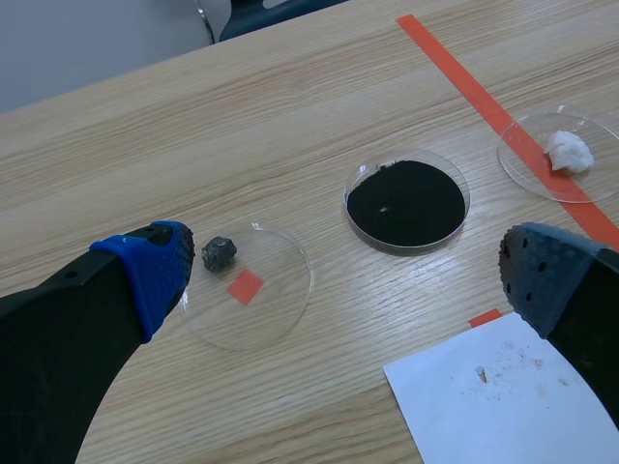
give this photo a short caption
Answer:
gripper over clear dishes on a wooden table
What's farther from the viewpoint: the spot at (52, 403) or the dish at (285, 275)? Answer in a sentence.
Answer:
The dish at (285, 275) is further away.
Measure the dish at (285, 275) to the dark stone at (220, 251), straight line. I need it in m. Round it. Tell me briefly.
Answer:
~0.05 m
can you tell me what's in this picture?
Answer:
a gripper with blue-tipped fingers is held over a light wooden table with three clear round dishes holding a dark lump, something black and a white clump, plus a sheet of white paper and some orange-red tape.
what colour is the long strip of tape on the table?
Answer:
the long strip of tape is orange-red.
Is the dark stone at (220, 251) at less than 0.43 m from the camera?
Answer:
yes
